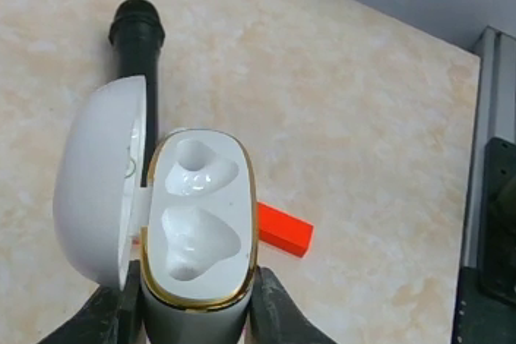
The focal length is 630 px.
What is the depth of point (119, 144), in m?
0.120
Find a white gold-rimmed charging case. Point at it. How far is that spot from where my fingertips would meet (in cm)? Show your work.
Where the fingertips would meet: pixel (192, 284), depth ≈ 14.9 cm
White gold-rimmed charging case: pixel (189, 215), depth ≈ 12.5 cm
Forward = object depth - fingertip depth = 12.5 - 14.9 = -2.4 cm
Right of the fingertips ≈ -0.1 cm
Down from the fingertips ≈ -1.7 cm
Total distance = sqrt(forward^2 + right^2 + down^2) = sqrt((-2.4)^2 + (-0.1)^2 + (-1.7)^2) = 2.9 cm
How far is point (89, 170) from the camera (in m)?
0.117
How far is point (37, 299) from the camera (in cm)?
42.4
